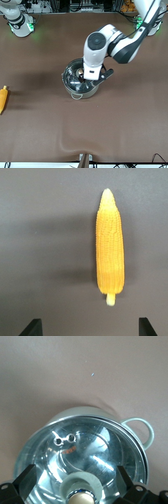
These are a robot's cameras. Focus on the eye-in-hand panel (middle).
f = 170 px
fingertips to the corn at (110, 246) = 5.3 inches
